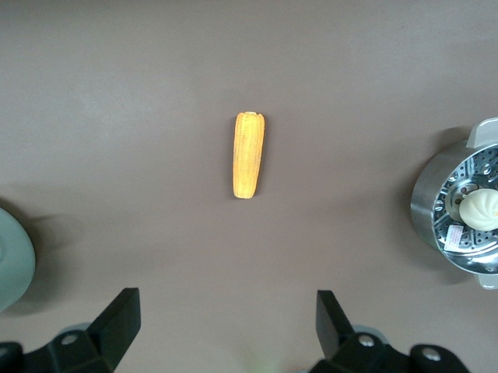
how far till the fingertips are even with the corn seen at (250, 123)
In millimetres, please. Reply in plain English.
Looking down the gripper's axis, the fingertips are behind the corn by 368 mm.
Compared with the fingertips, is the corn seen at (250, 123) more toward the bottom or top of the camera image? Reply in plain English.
The corn seen at (250, 123) is nearer the top of the camera image than the fingertips.
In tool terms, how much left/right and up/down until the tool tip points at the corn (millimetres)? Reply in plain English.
You point straight at the corn after moving 13 mm to the right and 127 mm up.
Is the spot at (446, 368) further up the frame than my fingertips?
No.
